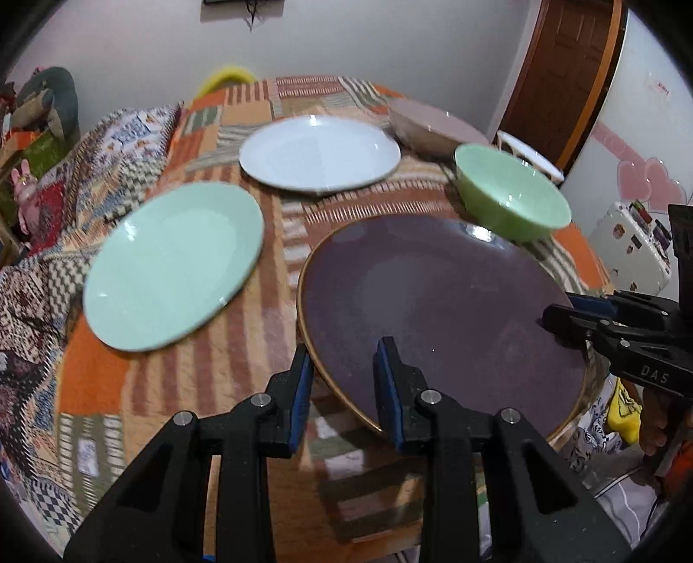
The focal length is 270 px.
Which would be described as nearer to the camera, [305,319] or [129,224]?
[305,319]

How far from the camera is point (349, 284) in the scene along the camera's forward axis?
0.154 m

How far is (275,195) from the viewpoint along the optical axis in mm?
252

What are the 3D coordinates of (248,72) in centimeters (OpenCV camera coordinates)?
(-51.9, -108.6, 100.3)

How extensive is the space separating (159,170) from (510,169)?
1.859 ft

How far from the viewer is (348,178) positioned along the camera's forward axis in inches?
10.11

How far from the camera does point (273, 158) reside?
0.922 ft

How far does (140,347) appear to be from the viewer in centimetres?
13.0

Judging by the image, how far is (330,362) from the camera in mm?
116

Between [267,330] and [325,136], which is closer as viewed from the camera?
[267,330]

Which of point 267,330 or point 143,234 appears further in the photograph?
point 143,234

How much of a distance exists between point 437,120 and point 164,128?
601mm

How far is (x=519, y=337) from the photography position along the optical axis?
0.151m

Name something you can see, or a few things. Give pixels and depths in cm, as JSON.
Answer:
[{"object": "pale blue plate", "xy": [321, 152], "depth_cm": 30.0}, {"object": "purple plate", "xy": [433, 312], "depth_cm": 15.9}, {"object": "mint plate", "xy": [173, 264], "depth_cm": 18.9}]

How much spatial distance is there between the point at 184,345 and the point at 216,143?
439 mm

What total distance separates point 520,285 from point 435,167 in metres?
0.189

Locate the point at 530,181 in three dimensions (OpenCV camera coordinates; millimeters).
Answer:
(226, -123, 256)

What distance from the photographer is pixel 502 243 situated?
193 mm
